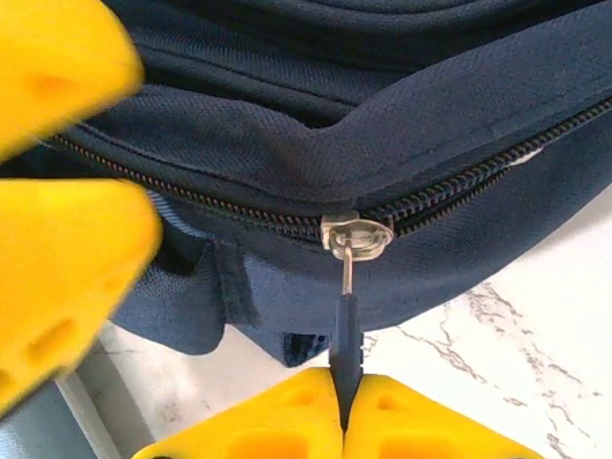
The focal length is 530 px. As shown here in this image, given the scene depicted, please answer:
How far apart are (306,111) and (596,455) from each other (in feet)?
0.43

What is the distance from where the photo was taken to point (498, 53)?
92mm

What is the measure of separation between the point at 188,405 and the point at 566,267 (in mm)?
137

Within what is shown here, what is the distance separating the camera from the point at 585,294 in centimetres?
16.5

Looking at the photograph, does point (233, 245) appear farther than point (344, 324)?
Yes

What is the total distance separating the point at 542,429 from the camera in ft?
0.53

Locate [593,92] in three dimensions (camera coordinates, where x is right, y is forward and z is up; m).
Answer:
(0.053, 0.093, 0.025)

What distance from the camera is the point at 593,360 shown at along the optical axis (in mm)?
160

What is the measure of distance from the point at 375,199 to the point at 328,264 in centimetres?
2.6

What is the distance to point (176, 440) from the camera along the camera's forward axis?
0.234ft

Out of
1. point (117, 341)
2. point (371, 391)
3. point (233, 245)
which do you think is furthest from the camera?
point (117, 341)

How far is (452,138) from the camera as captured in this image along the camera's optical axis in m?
0.09

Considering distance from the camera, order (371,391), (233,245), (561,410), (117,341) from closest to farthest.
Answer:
(371,391)
(233,245)
(561,410)
(117,341)

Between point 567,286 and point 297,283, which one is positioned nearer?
point 297,283

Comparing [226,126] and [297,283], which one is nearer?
[226,126]

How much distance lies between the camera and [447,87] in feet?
0.30

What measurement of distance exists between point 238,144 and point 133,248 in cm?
2.8

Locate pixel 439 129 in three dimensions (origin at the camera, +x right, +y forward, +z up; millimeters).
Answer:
(23, 91, 18)

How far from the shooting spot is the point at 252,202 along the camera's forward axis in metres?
0.10

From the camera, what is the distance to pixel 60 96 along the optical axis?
65mm

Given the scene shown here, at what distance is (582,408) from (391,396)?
0.354ft

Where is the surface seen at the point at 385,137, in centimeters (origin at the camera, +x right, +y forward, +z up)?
(1.4, 9.2, 1.6)

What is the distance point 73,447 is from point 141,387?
0.03 m
